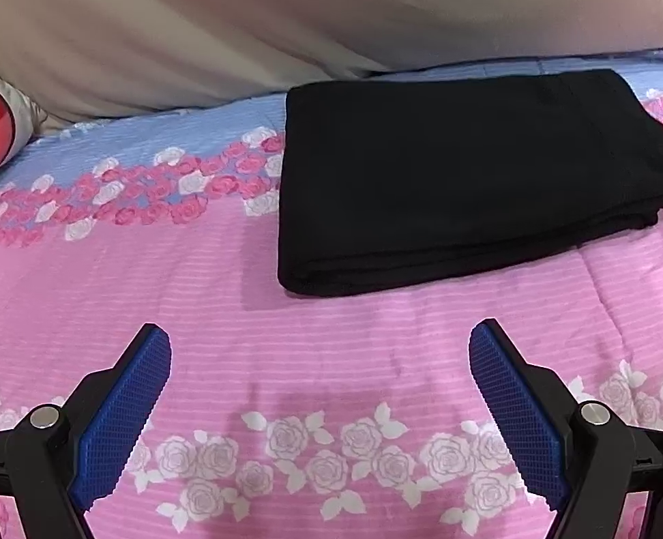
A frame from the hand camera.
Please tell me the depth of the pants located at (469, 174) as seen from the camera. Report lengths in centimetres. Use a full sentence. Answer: The pants located at (469, 174) has a depth from the camera of 26.6 centimetres.
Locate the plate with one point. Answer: I don't see any plate in this image.
